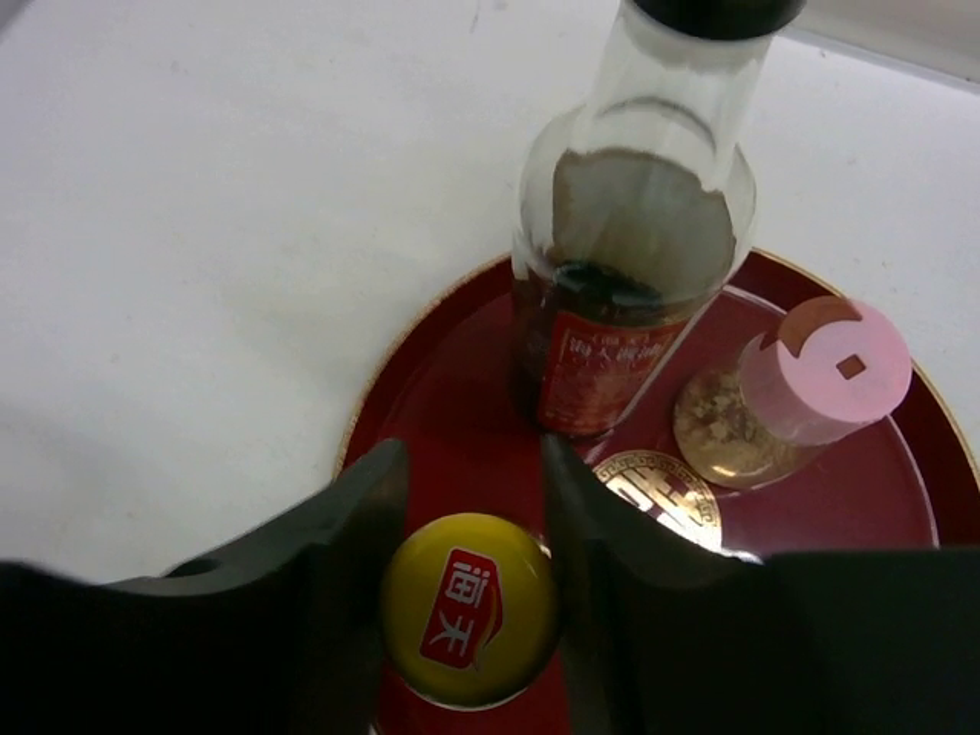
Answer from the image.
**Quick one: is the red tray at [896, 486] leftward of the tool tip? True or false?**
False

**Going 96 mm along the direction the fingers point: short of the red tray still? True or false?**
False

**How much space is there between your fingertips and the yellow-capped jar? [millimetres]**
Approx. 48 mm

